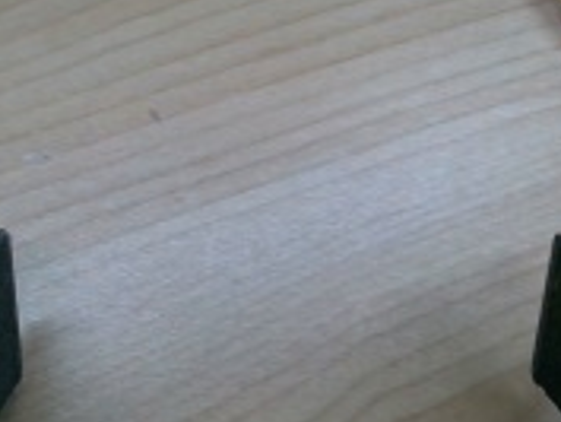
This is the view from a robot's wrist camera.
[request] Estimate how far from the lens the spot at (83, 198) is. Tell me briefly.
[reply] Depth: 4.5 inches.
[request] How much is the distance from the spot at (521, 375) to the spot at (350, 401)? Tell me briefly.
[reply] 1.1 inches or so.
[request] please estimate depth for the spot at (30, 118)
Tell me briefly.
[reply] Estimated at 4.8 inches.
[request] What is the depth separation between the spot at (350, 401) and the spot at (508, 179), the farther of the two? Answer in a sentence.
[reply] The spot at (508, 179) sits 1.0 inches further back.
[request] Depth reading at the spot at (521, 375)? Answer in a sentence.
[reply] It's 4.4 inches away.
